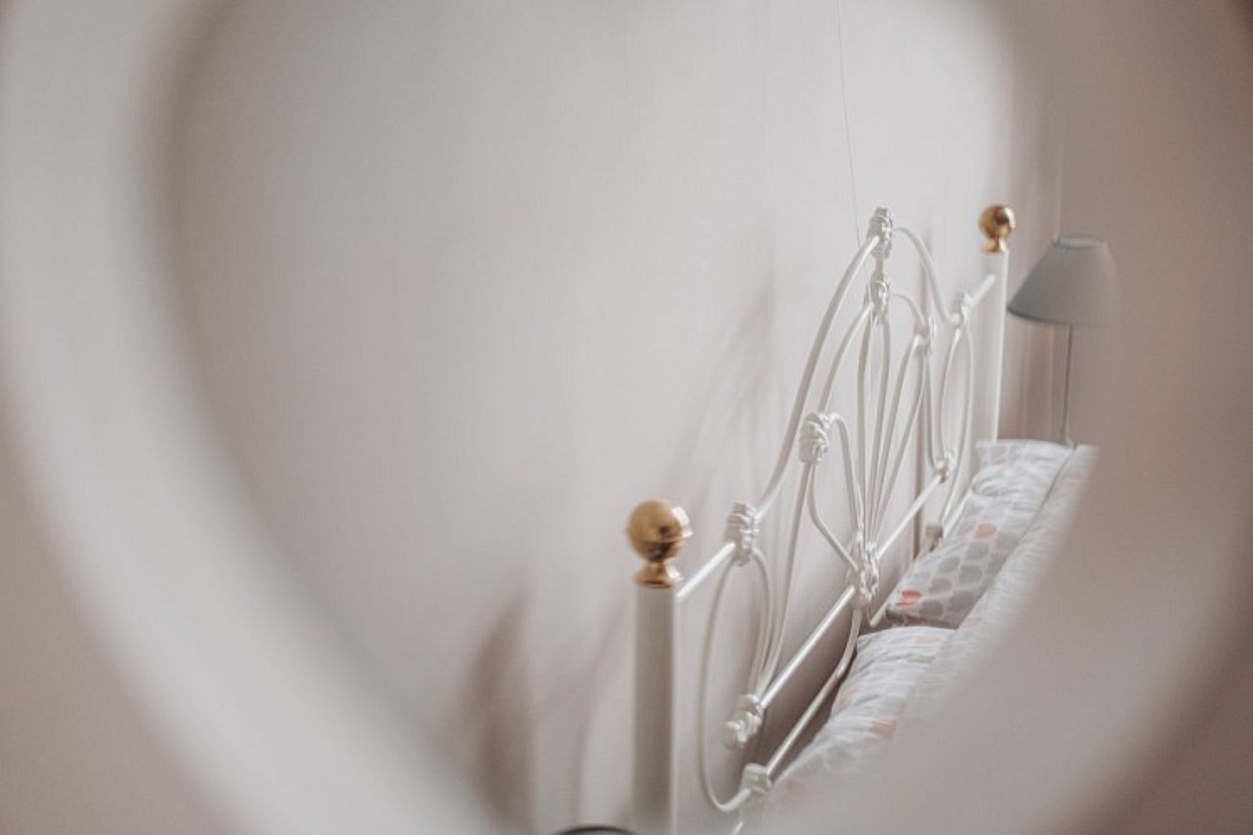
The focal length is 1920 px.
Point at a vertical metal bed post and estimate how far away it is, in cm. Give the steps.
Position in the image: (993, 316)
Opposite edges: (988, 438), (998, 204)
Apparent size = √((998 − 988)² + (438 − 204)²) = 234 px
Actual size ≈ 49.1 cm
Distance from the camera = focal length × actual size / apparent size = 1920 × 49.1 / 234 = 402.9 cm
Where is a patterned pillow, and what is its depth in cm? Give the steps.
Position in the image: (979, 533)
Opposite edges: (914, 622), (1046, 443)
Apparent size = √((1046 − 914)² + (622 − 443)²) = 222 px
Actual size ≈ 39.7 cm
Distance from the camera = focal length × actual size / apparent size = 1920 × 39.7 / 222 = 343.4 cm
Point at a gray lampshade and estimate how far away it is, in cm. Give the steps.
Position in the image: (1070, 284)
Opposite edges: (1013, 313), (1113, 263)
Apparent size = √((1113 − 1013)² + (313 − 263)²) = 112 px
Actual size ≈ 22.9 cm
Distance from the camera = focal length × actual size / apparent size = 1920 × 22.9 / 112 = 392.6 cm
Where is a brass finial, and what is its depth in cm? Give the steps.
Position in the image: (657, 541)
Opposite edges: (657, 500), (659, 587)
Apparent size = √((659 − 657)² + (587 − 500)²) = 87 px
Actual size ≈ 11.1 cm
Distance from the camera = focal length × actual size / apparent size = 1920 × 11.1 / 87 = 245.0 cm
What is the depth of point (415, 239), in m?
2.303
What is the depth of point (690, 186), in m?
2.750
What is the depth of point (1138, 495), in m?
1.827
